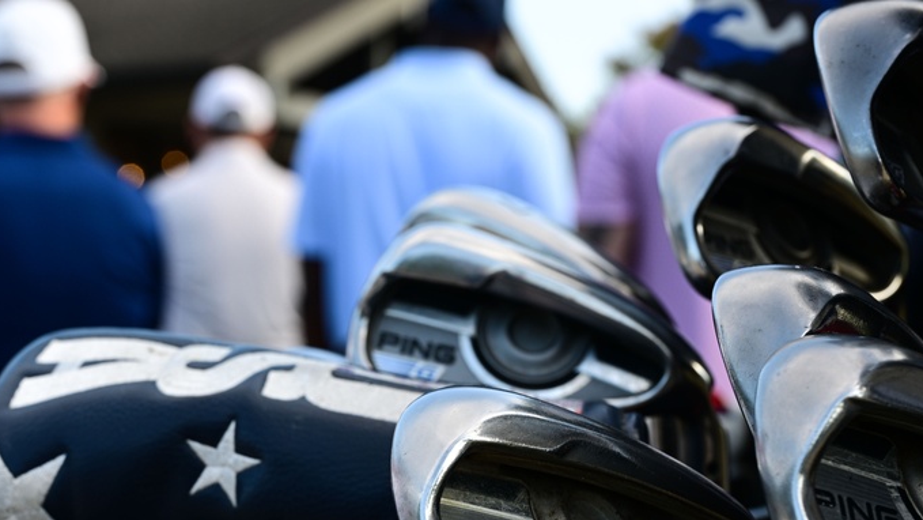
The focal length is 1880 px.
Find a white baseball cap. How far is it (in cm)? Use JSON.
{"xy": [233, 102], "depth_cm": 413.7}
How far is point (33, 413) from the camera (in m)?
1.075
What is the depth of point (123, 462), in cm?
105.6
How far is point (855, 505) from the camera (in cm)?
93.4
